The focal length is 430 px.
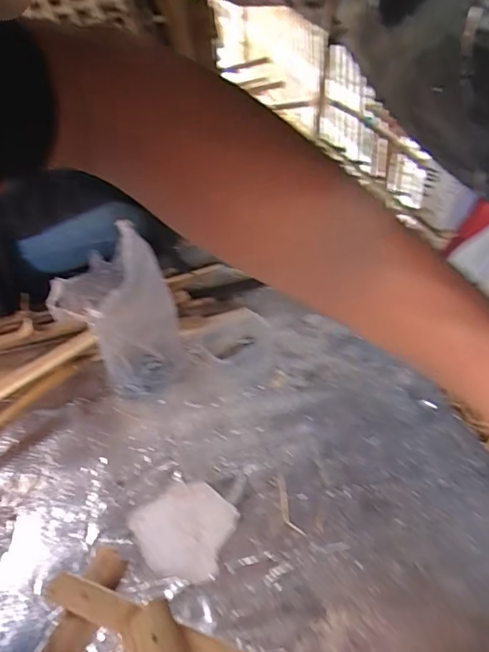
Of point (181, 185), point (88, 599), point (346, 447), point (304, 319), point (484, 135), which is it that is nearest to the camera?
point (181, 185)

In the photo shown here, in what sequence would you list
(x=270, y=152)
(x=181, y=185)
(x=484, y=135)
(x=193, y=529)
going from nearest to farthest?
(x=270, y=152) < (x=181, y=185) < (x=193, y=529) < (x=484, y=135)

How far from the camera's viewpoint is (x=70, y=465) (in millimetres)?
525

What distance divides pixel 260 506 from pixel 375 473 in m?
0.134

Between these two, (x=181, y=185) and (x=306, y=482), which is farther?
(x=306, y=482)

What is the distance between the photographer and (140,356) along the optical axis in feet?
1.935

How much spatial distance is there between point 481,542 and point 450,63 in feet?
3.050

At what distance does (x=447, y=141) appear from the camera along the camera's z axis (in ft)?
3.311

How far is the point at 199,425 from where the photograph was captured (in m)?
0.558

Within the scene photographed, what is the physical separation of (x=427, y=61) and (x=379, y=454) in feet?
2.880

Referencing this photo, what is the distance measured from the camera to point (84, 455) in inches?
21.19

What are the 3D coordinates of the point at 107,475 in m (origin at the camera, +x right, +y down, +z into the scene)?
(-0.161, 0.175, 0.510)

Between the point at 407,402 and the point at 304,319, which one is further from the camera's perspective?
the point at 304,319

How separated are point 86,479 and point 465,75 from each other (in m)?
0.993

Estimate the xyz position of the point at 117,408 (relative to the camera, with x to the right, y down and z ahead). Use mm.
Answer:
(-173, 113, 592)

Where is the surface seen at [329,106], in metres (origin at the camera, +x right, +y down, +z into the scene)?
(0.390, -1.011, 1.992)

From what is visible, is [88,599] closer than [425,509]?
Yes

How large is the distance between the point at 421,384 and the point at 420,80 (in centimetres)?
83.2

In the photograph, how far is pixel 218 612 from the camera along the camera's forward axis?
391mm

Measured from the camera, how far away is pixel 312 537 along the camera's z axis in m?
0.439

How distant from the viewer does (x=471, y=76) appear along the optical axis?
846 millimetres

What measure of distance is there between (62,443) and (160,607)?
0.307 m

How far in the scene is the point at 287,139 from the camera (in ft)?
0.726
